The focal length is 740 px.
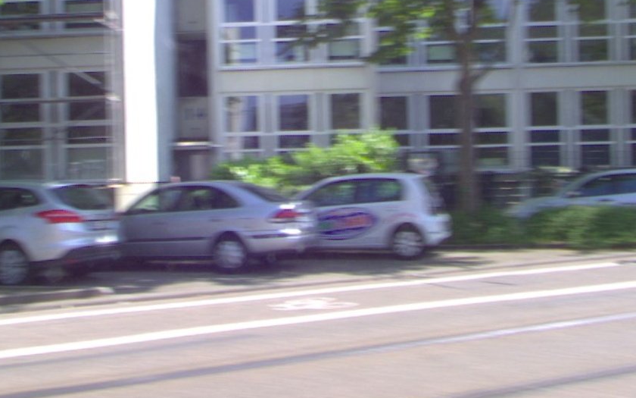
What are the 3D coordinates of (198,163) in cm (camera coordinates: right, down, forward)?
(-436, -124, 2665)

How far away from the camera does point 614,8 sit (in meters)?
27.9

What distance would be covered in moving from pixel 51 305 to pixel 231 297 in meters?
2.22

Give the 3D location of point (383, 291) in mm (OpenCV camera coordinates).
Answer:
(824, 1140, 9773)

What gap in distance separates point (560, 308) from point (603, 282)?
244 centimetres

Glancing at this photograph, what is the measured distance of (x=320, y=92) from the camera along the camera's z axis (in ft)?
85.0

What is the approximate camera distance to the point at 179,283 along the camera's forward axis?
10.6 m

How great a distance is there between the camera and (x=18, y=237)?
986 centimetres

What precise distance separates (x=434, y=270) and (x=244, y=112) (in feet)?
67.3

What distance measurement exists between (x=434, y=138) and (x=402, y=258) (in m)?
20.6

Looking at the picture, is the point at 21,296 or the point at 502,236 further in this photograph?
the point at 502,236

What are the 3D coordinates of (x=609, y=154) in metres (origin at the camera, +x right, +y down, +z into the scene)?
(10.51, -1.60, 28.13)

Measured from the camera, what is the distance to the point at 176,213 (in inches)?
463

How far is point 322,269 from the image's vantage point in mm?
12287

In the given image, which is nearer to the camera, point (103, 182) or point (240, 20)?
point (103, 182)

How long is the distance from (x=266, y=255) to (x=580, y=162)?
14.5 meters

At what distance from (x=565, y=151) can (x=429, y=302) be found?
20972mm

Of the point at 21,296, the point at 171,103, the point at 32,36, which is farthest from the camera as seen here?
the point at 171,103

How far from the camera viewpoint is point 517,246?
14614 mm

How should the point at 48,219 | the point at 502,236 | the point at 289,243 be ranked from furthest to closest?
1. the point at 502,236
2. the point at 289,243
3. the point at 48,219

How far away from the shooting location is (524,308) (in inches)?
327

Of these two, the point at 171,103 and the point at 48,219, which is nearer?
the point at 48,219

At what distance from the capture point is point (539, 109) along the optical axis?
32.4 m
